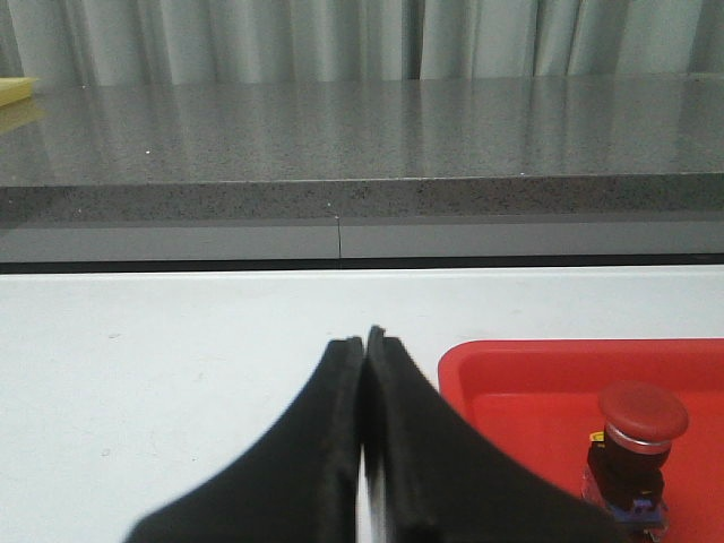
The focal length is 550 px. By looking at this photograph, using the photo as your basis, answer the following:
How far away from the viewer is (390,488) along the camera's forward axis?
0.234 ft

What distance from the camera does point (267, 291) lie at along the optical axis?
0.532 metres

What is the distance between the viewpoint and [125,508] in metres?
0.311

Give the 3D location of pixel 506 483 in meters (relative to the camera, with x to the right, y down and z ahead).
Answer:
(0.017, 0.028, 0.066)

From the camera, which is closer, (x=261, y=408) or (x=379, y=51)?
(x=261, y=408)

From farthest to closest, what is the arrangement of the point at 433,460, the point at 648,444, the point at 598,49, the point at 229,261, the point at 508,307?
the point at 598,49 > the point at 229,261 > the point at 508,307 > the point at 648,444 > the point at 433,460

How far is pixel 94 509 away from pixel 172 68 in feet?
3.181

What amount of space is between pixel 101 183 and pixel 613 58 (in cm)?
101.2

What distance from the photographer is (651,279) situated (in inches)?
20.81

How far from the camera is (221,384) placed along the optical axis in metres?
0.408

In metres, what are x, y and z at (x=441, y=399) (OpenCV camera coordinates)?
(0.013, 0.025, 0.089)

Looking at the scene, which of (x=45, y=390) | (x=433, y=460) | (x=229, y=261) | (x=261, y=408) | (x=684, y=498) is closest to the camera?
(x=433, y=460)

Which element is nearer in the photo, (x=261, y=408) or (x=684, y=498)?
(x=684, y=498)

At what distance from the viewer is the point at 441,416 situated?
84mm

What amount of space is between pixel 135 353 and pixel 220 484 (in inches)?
16.48

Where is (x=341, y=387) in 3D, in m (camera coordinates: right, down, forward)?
(-0.004, 0.024, 0.095)

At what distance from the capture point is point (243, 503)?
0.062 m

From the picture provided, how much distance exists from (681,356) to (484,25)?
857 millimetres

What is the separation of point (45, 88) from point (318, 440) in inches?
49.58

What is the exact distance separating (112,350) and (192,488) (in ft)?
0.648

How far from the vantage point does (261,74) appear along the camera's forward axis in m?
1.109

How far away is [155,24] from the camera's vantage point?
3.610 feet

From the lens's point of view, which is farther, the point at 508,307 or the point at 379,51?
the point at 379,51
